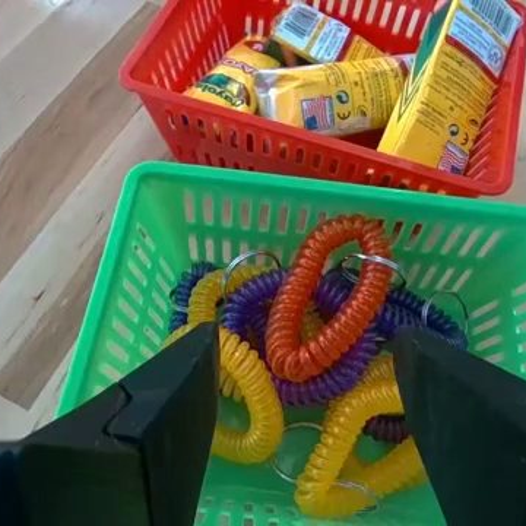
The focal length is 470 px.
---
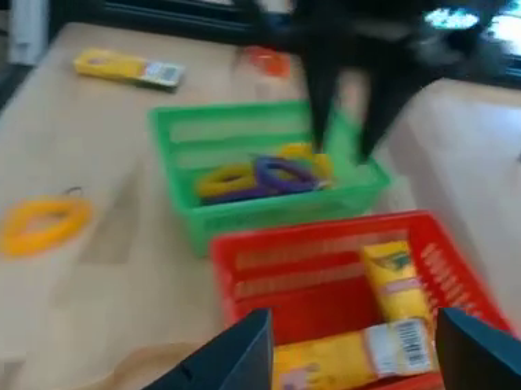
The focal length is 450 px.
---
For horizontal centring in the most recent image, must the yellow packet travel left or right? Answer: left
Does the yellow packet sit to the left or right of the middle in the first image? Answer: right
